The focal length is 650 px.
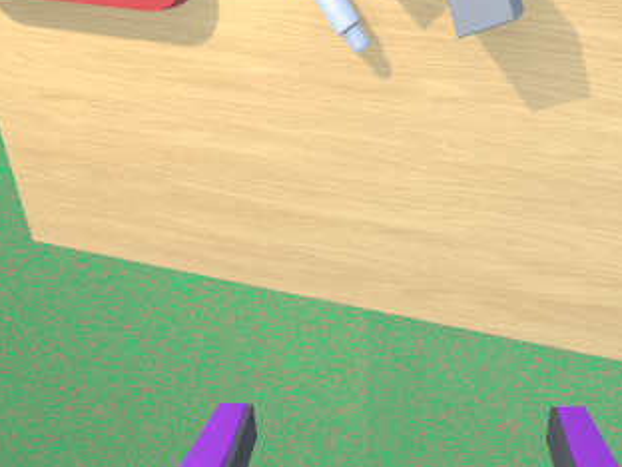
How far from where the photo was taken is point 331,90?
1.338ft

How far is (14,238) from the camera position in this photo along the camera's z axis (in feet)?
5.464

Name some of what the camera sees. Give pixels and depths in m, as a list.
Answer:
- plug (333, 4): 0.369 m

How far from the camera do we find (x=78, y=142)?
0.511 meters

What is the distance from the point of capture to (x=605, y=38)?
0.329 metres

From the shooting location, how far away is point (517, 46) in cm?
35.0

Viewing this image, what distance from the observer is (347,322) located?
1.365m

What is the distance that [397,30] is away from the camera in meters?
0.375

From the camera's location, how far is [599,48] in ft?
1.090
